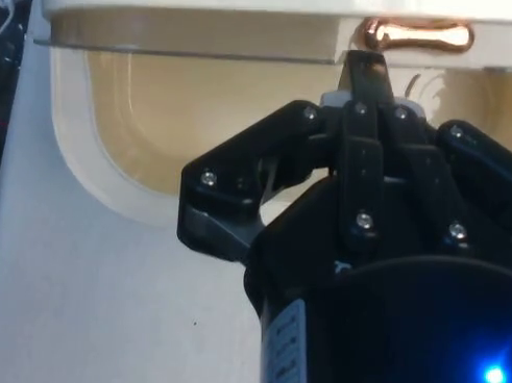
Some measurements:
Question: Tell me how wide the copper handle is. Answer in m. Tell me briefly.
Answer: Best guess: 0.011 m.

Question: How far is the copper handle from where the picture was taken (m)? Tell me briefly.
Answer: 0.244 m or so.

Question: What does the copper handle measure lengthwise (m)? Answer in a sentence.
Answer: I'd say 0.045 m.

